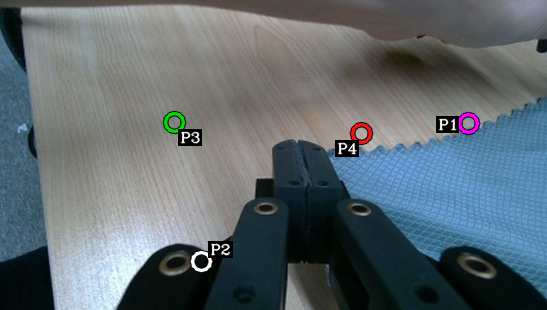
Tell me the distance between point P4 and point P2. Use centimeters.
approx. 12.4 cm
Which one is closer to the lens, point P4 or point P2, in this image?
point P2
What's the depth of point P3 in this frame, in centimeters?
approx. 14.9 cm
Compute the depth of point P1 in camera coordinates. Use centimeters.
approx. 17.1 cm
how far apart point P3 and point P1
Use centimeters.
approx. 17.4 cm
